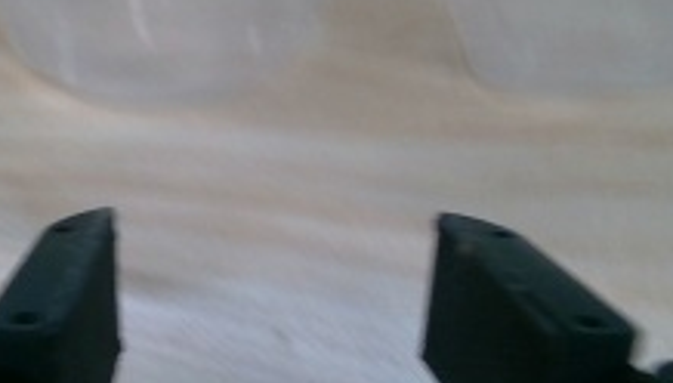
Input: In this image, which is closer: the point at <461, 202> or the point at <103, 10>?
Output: That would be the point at <461, 202>.
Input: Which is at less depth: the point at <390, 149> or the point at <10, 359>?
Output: The point at <10, 359>.
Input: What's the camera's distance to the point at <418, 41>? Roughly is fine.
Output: The camera is 17 centimeters from the point at <418, 41>.
